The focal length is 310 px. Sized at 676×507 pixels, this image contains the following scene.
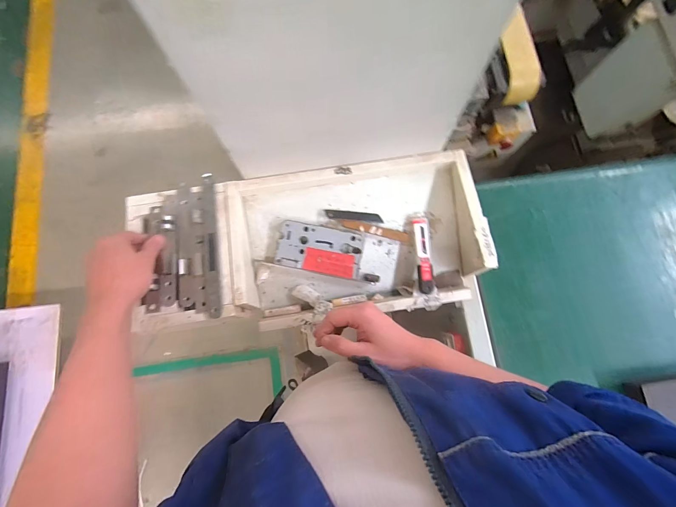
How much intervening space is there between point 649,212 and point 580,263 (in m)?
0.206

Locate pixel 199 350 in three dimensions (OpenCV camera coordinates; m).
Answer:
(-0.728, 0.507, 1.632)

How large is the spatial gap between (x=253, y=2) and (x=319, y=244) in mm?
325

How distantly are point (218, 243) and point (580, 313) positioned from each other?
2.657ft

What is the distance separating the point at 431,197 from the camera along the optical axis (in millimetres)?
541

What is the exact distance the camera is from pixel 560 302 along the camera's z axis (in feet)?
2.406

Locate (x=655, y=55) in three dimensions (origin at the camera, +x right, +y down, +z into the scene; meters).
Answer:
(1.120, -0.699, 1.096)

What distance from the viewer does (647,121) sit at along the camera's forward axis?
135.8cm

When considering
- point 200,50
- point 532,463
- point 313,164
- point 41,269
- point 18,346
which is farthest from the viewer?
point 41,269

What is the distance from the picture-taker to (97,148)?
1823 millimetres

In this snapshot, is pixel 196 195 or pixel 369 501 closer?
pixel 369 501

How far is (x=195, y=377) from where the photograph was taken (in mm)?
1614

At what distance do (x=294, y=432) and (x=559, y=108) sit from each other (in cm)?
216.7

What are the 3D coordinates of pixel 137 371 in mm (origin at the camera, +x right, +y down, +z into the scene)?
(-930, 549, 1447)

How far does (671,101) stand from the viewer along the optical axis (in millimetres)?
1210

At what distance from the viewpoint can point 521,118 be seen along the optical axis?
1.008 metres

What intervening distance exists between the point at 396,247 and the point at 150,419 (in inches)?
61.20

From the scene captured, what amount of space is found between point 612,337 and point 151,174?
228.0 centimetres

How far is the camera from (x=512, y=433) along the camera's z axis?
0.654 feet

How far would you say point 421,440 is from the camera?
0.192 m

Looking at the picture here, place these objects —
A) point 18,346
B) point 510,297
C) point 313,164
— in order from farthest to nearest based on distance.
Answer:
point 18,346, point 510,297, point 313,164

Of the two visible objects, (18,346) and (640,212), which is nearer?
(640,212)

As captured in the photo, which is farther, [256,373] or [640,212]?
[256,373]
